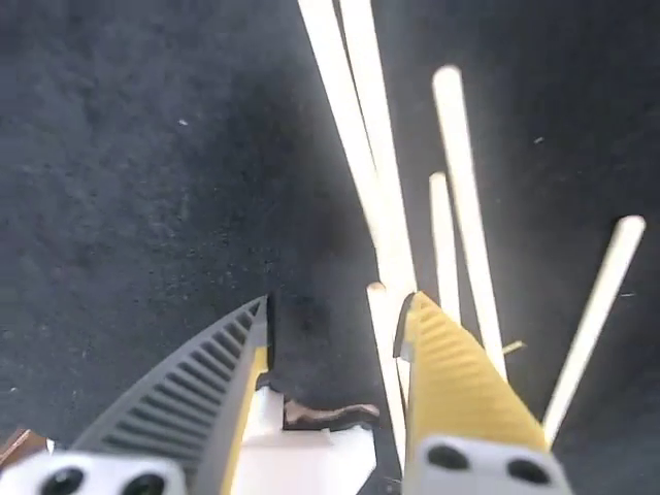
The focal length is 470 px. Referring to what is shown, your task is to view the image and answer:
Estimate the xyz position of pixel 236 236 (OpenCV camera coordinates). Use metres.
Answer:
(-0.026, -0.001, 0.148)

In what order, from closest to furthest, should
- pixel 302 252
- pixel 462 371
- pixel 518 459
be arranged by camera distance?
pixel 518 459
pixel 462 371
pixel 302 252

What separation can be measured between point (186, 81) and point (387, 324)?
0.111m

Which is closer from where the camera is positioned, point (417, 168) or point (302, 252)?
point (417, 168)

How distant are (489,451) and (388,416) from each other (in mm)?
155

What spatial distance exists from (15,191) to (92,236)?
0.024 metres

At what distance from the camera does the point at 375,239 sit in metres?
0.150

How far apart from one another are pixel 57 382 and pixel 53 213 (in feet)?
0.317

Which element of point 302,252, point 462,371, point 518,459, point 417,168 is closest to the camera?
point 518,459

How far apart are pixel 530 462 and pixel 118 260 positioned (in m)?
0.130

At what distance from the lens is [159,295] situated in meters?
0.165

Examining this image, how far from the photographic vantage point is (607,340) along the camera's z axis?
0.187 m

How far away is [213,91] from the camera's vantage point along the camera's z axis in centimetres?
11.7

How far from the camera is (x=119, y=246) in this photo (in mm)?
150

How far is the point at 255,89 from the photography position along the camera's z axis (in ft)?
0.383

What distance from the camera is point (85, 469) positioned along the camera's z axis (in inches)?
2.75

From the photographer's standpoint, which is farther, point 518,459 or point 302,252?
point 302,252

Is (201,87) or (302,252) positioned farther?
(302,252)

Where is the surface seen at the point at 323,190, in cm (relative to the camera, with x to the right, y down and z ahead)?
(0.1, -1.5, 13.7)

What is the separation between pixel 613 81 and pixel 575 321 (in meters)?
0.096

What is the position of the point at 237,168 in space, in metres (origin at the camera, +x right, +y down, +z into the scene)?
(-0.023, -0.020, 0.131)

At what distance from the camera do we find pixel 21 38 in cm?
10.7

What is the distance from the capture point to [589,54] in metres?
0.112
